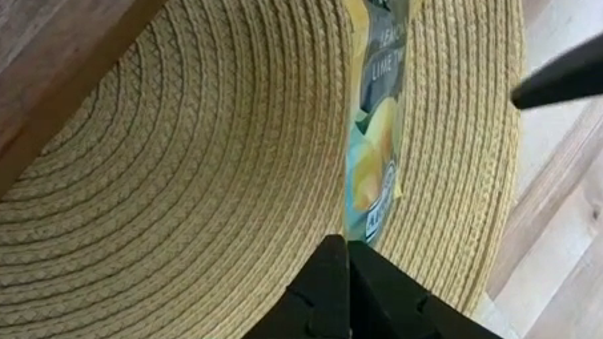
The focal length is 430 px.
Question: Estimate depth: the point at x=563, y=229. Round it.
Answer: about 20cm

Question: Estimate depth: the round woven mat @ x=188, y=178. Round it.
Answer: about 13cm

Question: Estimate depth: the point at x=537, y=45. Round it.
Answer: about 18cm

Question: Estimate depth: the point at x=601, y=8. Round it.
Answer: about 20cm

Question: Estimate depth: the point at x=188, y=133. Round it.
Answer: about 13cm

